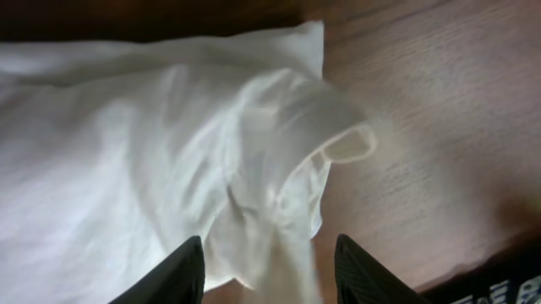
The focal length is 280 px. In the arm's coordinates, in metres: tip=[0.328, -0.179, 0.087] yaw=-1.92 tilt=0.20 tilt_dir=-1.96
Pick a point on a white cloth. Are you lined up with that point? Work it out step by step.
White cloth: at (167, 134)
Where the gripper would land: (243, 145)
Gap right in the image: about -0.045 m
Gap up in the image: about 0.009 m
Image right, in the arm's axes = (cos(yaw), sin(yaw)) = (cos(-1.92), sin(-1.92)) = (-0.342, -0.940)
Image up, in the arm's axes = (-sin(yaw), cos(yaw)) = (0.940, -0.342)
Move = gap right * image right + gap up * image up = -0.045 * (-0.342, -0.940) + 0.009 * (0.940, -0.342) = (0.024, 0.039) m
Goal = tip + move = (0.328, -0.179) + (0.024, 0.039) = (0.352, -0.140) m
Distance to move = sqrt(0.024^2 + 0.039^2) = 0.046 m
Lined up (within 0.02 m)? 0.046 >= 0.02, so no
